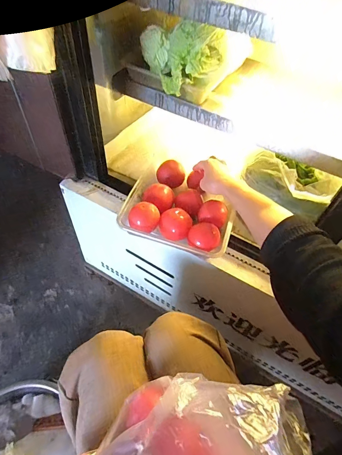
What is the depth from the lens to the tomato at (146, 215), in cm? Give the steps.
Edges: (127, 217), (160, 217)
Actual span across the view ≈ 7.0 cm
Span in pixels = 160 − 127 = 33 px
Focal length ≈ 280 px
Depth = focal length × actual span ÷ span in pixels = 280 × 7.0 ÷ 33 = 59.4 cm
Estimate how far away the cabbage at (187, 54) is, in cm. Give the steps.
Edges: (142, 56), (222, 56)
Actual span across the view ≈ 17.2 cm
Span in pixels = 222 − 142 = 80 px
Depth = focal length × actual span ÷ span in pixels = 280 × 17.2 ÷ 80 = 60.2 cm
